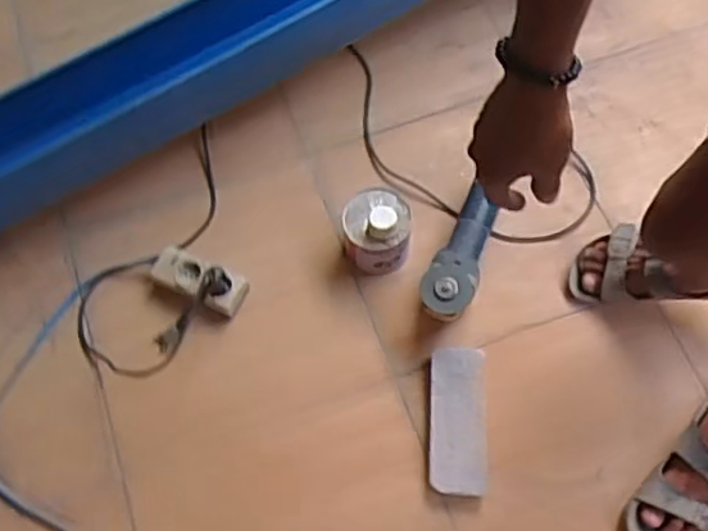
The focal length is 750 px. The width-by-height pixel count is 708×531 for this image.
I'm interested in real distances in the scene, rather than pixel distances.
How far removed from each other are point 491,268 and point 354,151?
306 mm

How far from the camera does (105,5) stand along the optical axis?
4.355ft

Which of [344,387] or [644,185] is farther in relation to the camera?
[644,185]

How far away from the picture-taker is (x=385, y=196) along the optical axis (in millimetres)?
1037

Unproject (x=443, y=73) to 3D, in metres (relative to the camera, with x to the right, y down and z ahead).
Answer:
(0.149, -0.319, 1.242)

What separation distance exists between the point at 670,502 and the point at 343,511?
0.407 metres

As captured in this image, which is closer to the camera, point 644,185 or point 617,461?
point 617,461

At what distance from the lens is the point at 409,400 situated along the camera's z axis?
1023mm

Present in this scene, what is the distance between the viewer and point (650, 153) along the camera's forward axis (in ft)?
3.721

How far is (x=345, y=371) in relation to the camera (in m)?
1.024

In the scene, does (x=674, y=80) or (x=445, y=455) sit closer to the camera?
(x=445, y=455)

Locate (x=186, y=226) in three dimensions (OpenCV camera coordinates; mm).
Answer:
(-255, -60, 1135)

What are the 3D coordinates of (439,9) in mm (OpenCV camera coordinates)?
(137, -410, 1194)

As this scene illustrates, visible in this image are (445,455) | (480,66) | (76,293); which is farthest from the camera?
(480,66)

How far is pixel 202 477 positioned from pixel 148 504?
0.073 metres

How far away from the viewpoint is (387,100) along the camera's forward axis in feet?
4.078

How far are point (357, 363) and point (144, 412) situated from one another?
0.289 metres

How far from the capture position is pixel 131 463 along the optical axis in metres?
0.937

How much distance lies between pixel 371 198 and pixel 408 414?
0.303 meters

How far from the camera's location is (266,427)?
38.01 inches

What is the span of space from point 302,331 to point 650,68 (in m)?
0.714

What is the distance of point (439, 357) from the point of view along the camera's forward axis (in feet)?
3.323

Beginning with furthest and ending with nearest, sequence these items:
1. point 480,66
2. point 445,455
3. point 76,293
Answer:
point 480,66, point 76,293, point 445,455
